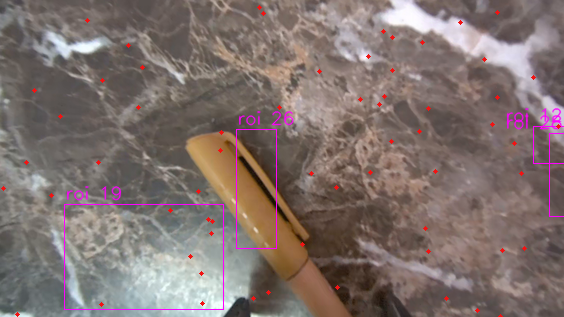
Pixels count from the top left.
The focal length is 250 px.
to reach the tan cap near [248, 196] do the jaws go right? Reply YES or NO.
NO.

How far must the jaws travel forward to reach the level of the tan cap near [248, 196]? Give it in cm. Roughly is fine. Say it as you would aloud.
One centimetre.

